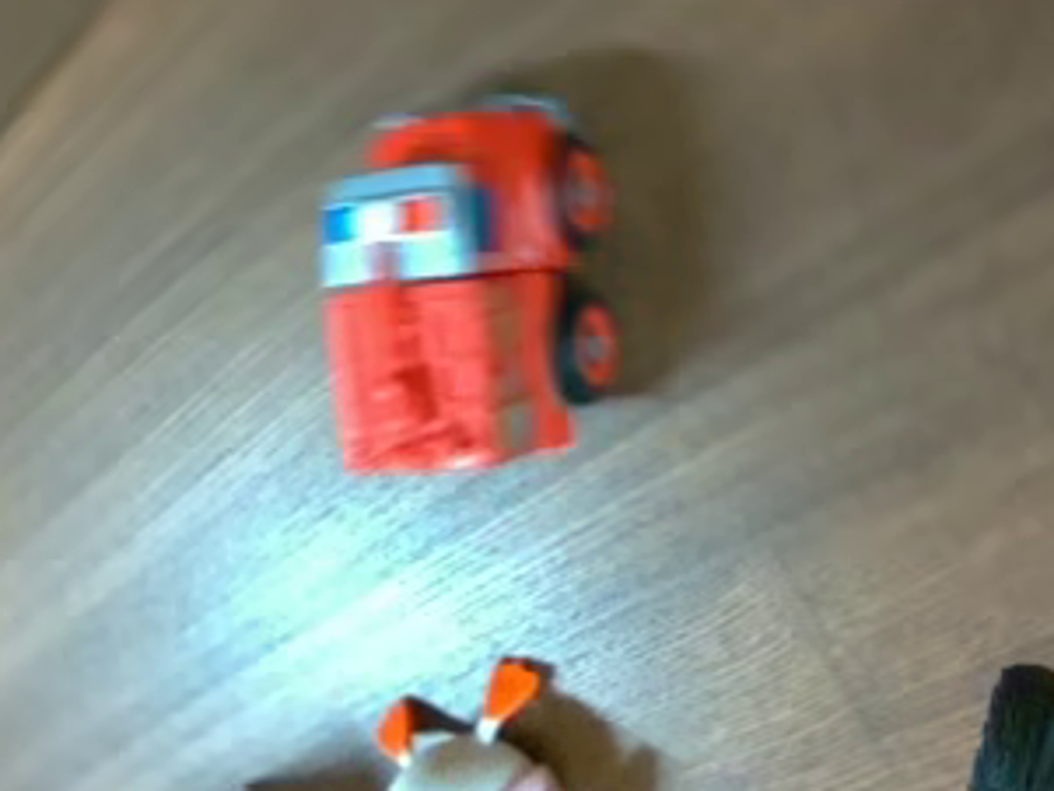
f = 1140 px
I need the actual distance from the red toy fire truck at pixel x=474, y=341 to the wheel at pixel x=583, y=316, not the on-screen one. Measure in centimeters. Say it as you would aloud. Five centimetres.
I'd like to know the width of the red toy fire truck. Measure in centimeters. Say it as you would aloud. Seven centimetres.
